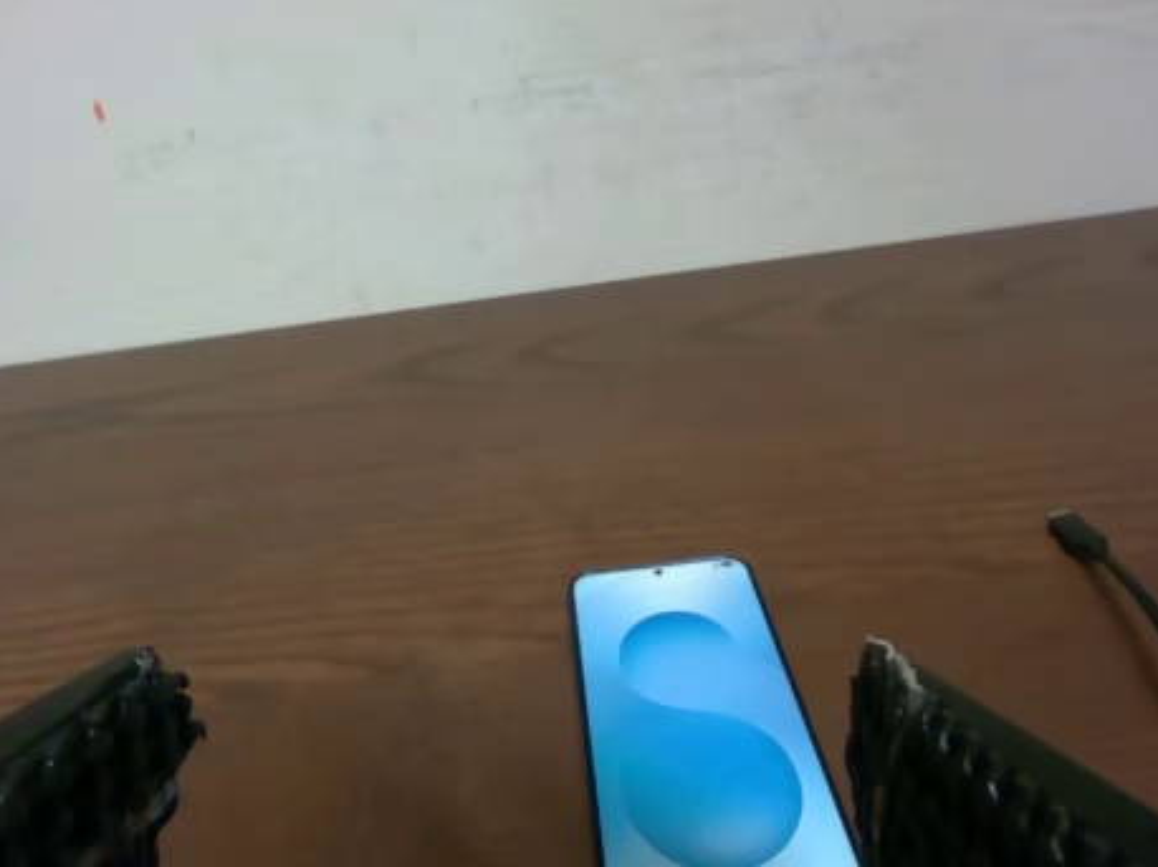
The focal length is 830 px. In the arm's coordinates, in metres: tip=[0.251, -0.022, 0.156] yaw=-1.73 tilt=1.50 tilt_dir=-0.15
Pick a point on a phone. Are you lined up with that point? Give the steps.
Phone: at (711, 787)
Spot straight below the gripper: below the picture
Gap right in the picture ≈ 0.041 m
Gap up in the picture ≈ 0.095 m
Picture right, in the arm's axes = (cos(yaw), sin(yaw)) = (cos(-1.73), sin(-1.73)) = (-0.159, -0.987)
Picture up, in the arm's axes = (-sin(yaw), cos(yaw)) = (0.987, -0.159)
Move = gap right * picture right + gap up * picture up = 0.041 * (-0.159, -0.987) + 0.095 * (0.987, -0.159) = (0.087, -0.056) m
Target = tip + move = (0.251, -0.022) + (0.087, -0.056) = (0.338, -0.078) m
Distance to move = sqrt(0.087^2 + (-0.056)^2) = 0.103 m
Lined up (within 0.02 m)? 0.103 >= 0.02, so no
